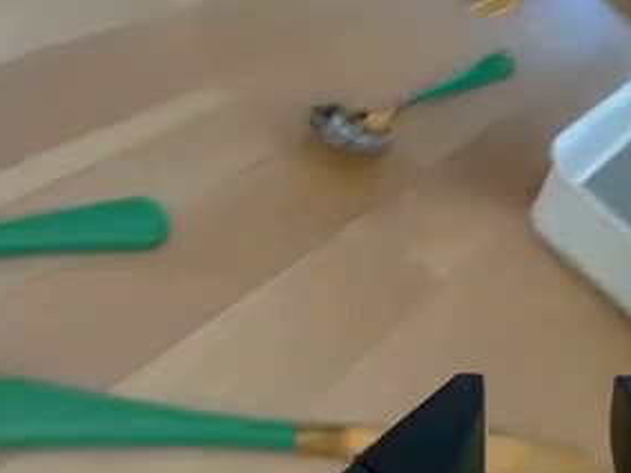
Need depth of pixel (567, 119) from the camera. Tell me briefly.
The camera is 0.416 meters from pixel (567, 119).

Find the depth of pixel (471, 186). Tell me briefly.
0.357 meters or so.

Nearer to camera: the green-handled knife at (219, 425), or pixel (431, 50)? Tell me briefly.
The green-handled knife at (219, 425) is the nearer one.

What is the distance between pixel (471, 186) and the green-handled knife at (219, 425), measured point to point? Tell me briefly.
The distance is about 0.177 meters.

